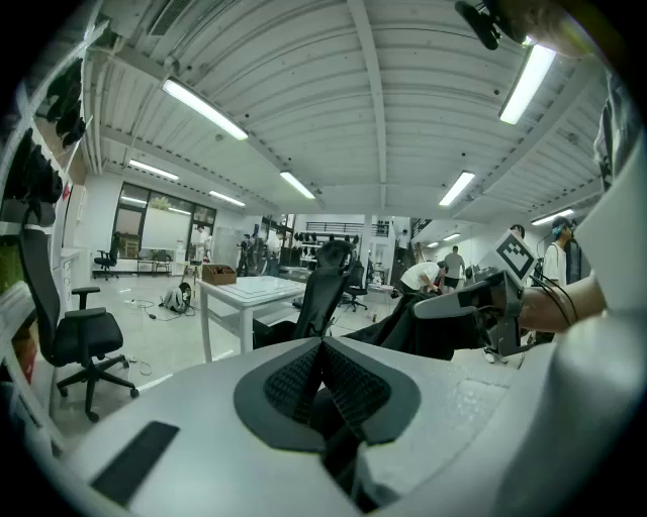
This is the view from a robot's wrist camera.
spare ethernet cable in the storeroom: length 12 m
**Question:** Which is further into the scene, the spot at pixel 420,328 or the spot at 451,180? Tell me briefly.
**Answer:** I'd go with the spot at 451,180.

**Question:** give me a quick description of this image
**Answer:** A fisheye view from a gripper shows a bright workshop-style room with a ribbed white ceiling, black office chairs, a white table and several people in the background.

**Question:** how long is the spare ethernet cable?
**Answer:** The spare ethernet cable is 12 m long.

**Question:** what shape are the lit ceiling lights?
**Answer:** long thin rectangles

